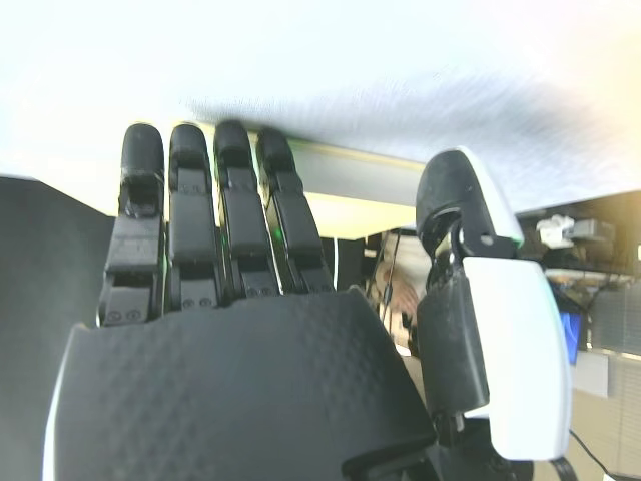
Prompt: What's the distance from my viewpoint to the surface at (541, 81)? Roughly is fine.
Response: Approx. 11 cm

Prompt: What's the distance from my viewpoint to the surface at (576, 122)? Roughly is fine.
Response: Approx. 14 cm

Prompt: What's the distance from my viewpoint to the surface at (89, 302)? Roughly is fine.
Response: Approx. 42 cm

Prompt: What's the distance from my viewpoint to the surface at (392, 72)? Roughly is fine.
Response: Approx. 11 cm

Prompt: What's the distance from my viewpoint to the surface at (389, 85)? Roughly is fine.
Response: Approx. 12 cm

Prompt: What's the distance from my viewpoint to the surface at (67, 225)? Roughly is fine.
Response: Approx. 40 cm

